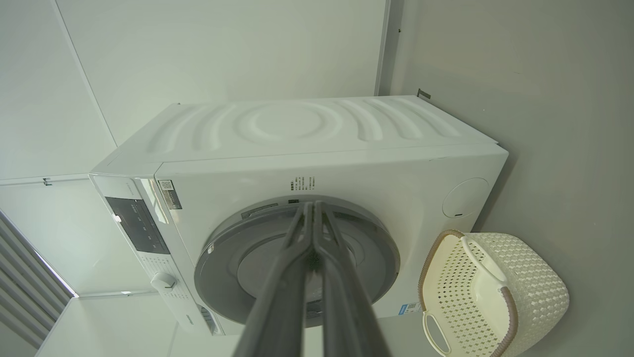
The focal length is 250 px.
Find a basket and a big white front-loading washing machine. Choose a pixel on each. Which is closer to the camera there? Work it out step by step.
Basket: at (476, 296), depth ≈ 61.5 cm
Big white front-loading washing machine: at (205, 182), depth ≈ 42.4 cm
Comparison: 42.4 < 61.5
Closer to the camera: big white front-loading washing machine
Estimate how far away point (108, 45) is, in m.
0.817
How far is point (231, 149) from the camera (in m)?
0.468
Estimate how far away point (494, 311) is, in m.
0.561
